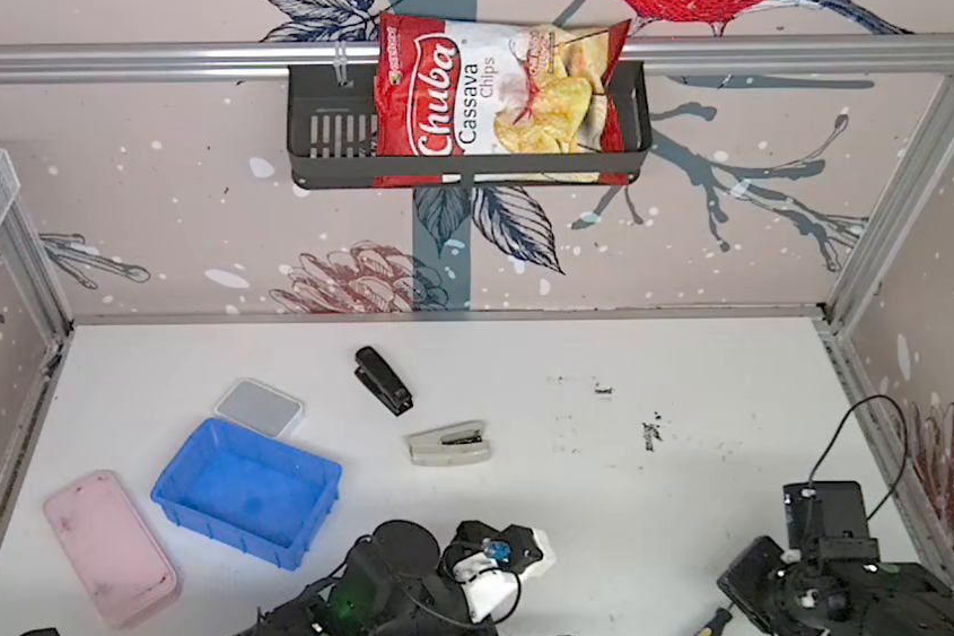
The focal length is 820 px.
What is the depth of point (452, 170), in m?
0.915
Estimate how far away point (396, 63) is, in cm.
88.8
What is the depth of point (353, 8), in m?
0.936
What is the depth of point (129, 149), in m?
1.059
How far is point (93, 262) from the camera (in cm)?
120.0
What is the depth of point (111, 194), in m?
1.114
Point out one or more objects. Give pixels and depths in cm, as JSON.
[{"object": "beige stapler", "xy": [453, 443], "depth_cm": 105.7}, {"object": "red cassava chips bag", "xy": [447, 86], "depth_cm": 89.0}, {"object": "grey plastic container", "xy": [257, 404], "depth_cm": 111.2}, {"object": "black stapler", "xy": [372, 367], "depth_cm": 112.5}]
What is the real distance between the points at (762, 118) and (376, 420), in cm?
63.0
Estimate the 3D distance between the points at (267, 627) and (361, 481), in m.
0.441
